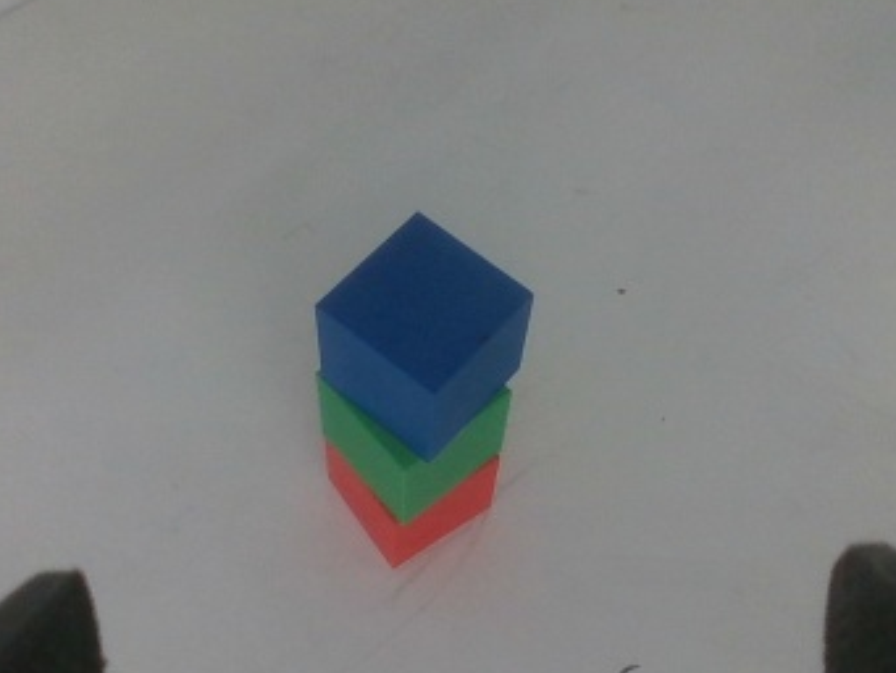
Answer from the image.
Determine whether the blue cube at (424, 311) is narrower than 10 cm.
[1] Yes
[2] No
[1]
